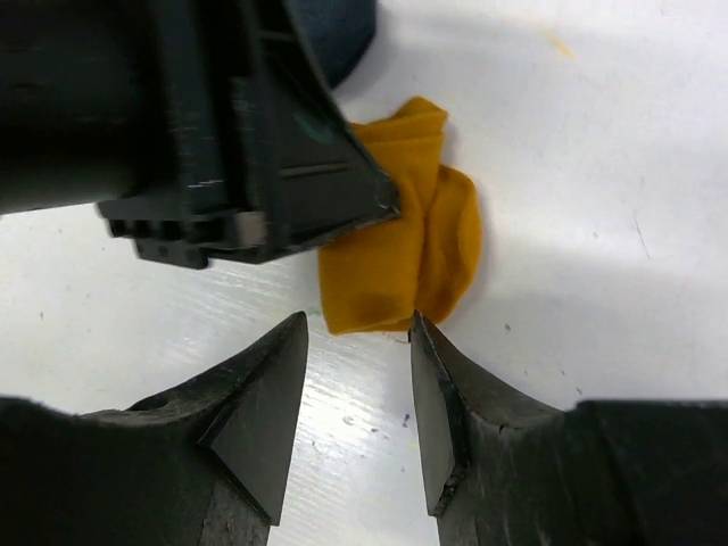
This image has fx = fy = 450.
Input: Given point (64, 242) and point (393, 397), return the one farther from the camera.
Output: Point (64, 242)
Input: between point (337, 57) and point (448, 472) which is further from camera
Output: Point (337, 57)
Input: Determine the distance from point (470, 138) to point (604, 90). No need to be exact.
Output: 6 cm
